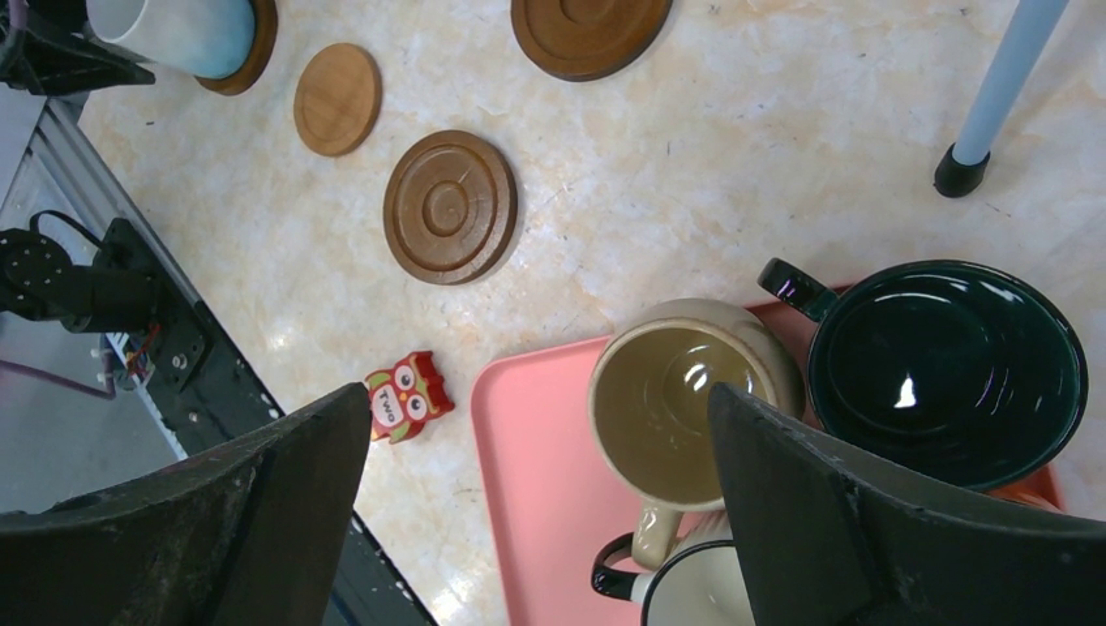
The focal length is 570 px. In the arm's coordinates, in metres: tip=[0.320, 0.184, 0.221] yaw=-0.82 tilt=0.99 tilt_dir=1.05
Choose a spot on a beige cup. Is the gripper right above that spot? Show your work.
Beige cup: pixel (697, 342)
Spot straight below the gripper: (661, 373)
Error right in the picture ≈ 0.019 m
Error up in the picture ≈ 0.016 m
Picture right, in the arm's axes = (cos(yaw), sin(yaw)) = (cos(-0.82), sin(-0.82)) = (0.682, -0.731)
Picture up, in the arm's axes = (-sin(yaw), cos(yaw)) = (0.731, 0.682)
Move = error right × picture right + error up × picture up = 0.019 × (0.682, -0.731) + 0.016 × (0.731, 0.682) = (0.025, -0.003) m
Goal = tip + move = (0.320, 0.184) + (0.025, -0.003) = (0.345, 0.181) m
Length of the move = √(0.025² + (-0.003)²) = 0.025 m
Lined up (within 0.02 m)? 0.025 ≥ 0.02, so no
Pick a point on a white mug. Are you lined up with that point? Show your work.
White mug: pixel (693, 592)
Spot straight below the gripper: (661, 373)
Error right in the picture ≈ 0.019 m
Error up in the picture ≈ -0.092 m
Picture right, in the arm's axes = (cos(yaw), sin(yaw)) = (cos(-0.82), sin(-0.82)) = (0.682, -0.731)
Picture up, in the arm's axes = (-sin(yaw), cos(yaw)) = (0.731, 0.682)
Move = error right × picture right + error up × picture up = 0.019 × (0.682, -0.731) + (-0.092) × (0.731, 0.682) = (-0.054, -0.077) m
Goal = tip + move = (0.320, 0.184) + (-0.054, -0.077) = (0.266, 0.107) m
Length of the move = √((-0.054)² + (-0.077)²) = 0.094 m
Lined up (within 0.02 m)? 0.094 ≥ 0.02, so no
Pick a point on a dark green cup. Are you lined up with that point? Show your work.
Dark green cup: pixel (946, 365)
Spot straight below the gripper: (661, 373)
Error right in the picture ≈ 0.129 m
Error up in the picture ≈ 0.004 m
Picture right, in the arm's axes = (cos(yaw), sin(yaw)) = (cos(-0.82), sin(-0.82)) = (0.682, -0.731)
Picture up, in the arm's axes = (-sin(yaw), cos(yaw)) = (0.731, 0.682)
Move = error right × picture right + error up × picture up = 0.129 × (0.682, -0.731) + 0.004 × (0.731, 0.682) = (0.091, -0.092) m
Goal = tip + move = (0.320, 0.184) + (0.091, -0.092) = (0.411, 0.092) m
Length of the move = √(0.091² + (-0.092)²) = 0.129 m
Lined up (within 0.02 m)? 0.129 ≥ 0.02, so no
